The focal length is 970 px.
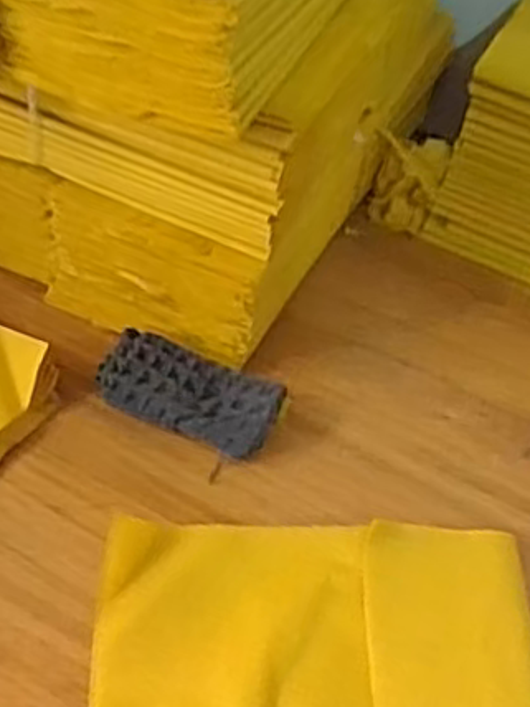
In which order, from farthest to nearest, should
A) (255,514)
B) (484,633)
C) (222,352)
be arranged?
(222,352), (255,514), (484,633)

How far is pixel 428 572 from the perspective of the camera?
50.7 centimetres

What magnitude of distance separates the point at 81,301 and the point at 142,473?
13.3 cm

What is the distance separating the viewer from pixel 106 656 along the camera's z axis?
1.519ft

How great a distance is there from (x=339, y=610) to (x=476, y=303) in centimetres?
26.6

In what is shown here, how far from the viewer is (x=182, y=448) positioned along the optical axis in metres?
0.569

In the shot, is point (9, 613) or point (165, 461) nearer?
point (9, 613)

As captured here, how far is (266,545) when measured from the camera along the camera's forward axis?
513 mm

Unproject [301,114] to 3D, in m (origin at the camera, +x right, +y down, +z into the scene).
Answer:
(0.018, -0.119, 0.511)

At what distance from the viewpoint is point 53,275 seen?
0.638 meters

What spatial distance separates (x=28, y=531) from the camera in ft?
1.726

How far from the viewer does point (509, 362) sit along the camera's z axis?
637mm

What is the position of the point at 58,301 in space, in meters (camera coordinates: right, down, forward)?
(-0.135, -0.033, 0.636)

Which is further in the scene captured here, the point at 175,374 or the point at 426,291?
the point at 426,291

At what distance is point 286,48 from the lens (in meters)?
0.508

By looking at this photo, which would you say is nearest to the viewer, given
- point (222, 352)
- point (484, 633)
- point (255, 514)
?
point (484, 633)

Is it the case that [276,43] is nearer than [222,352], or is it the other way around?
[276,43]

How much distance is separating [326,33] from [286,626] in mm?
308

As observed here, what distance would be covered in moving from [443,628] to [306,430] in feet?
0.494

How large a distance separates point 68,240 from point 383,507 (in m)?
0.253

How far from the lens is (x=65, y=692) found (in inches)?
18.23

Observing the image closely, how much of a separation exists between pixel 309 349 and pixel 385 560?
0.170m

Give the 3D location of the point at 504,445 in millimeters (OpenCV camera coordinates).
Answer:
(145, 57, 592)
